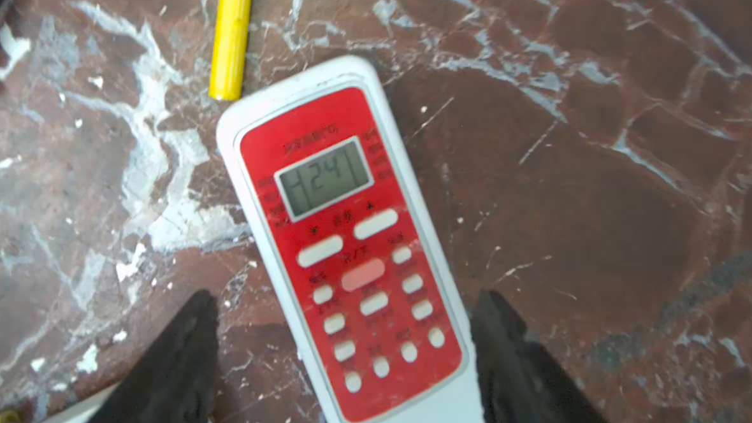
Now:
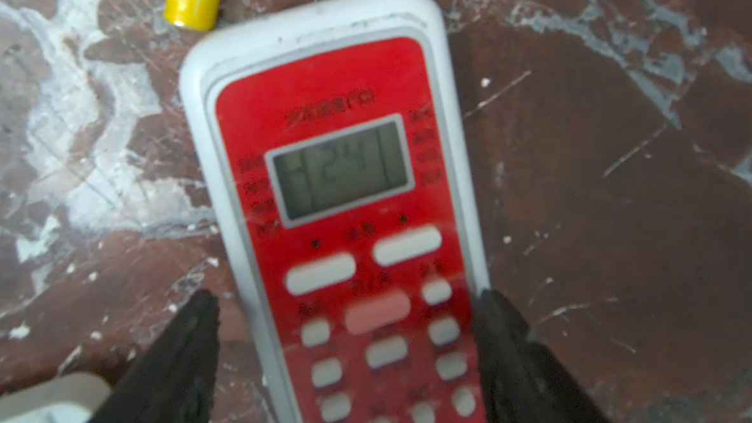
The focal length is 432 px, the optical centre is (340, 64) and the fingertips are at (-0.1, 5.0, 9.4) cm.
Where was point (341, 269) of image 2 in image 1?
[333, 246]
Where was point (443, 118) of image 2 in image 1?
[386, 135]
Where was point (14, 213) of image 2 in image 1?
[115, 245]
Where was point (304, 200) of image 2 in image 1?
[302, 202]
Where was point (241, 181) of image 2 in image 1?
[261, 194]
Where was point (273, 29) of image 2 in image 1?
[270, 94]
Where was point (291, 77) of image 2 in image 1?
[284, 122]
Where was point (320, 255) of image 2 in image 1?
[318, 238]
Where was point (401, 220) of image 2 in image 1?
[368, 207]
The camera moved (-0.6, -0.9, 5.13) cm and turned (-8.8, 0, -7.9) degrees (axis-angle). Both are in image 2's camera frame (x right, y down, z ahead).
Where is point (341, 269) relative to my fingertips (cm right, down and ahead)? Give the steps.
In image 1: (333, 246)
Lens distortion: small
With the camera's turn undone = (333, 246) rotated by (8.8, 0, 7.9) degrees = (314, 170)
Shift in y = 170 - 269 = -99 px
Pixels from centre = 170 - 64 = 106 px
Depth = (focal length × move down - pixels from centre × move ahead) / shift = (432 × (-0.9) - 106 × 5.13) / (-99) = (-388.8 - 543.78) / (-99) = -932.58 / (-99) = 9.4 cm
Right of the camera ≈ 0.0 cm
Down from the camera ≈ 4.2 cm
From the fingertips = (right, down, depth) - fingertips = (0.0, 4.2, 9.4) - (-0.1, 5.0, 9.4) = (0.1, -0.8, 0.0) cm
Would closing now pinch that exact spot? yes
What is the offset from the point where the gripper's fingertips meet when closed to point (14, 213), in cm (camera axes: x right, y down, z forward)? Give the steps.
In image 1: (115, 245)
Lens distortion: small
With the camera's turn undone = (115, 245) rotated by (8.8, 0, 7.9) degrees = (108, 141)
Shift in x = 108 - 14 = 94 px
Pixels from centre = 108 - 340 = -232 px
Depth = (focal length × move right - pixels from centre × move ahead) / shift = (432 × (-0.6) - (-232) × 5.13) / 94 = (-259.2 - (-1190.16)) / 94 = 930.96 / 94 = 9.9 cm
Right of the camera ≈ -7.5 cm
Down from the camera ≈ 3.2 cm
From the fingertips = (right, down, depth) - fingertips = (-7.5, 3.2, 9.9) - (-0.1, 5.0, 9.4) = (-7.4, -1.8, 0.5) cm
Would closing now pinch that exact spot? no
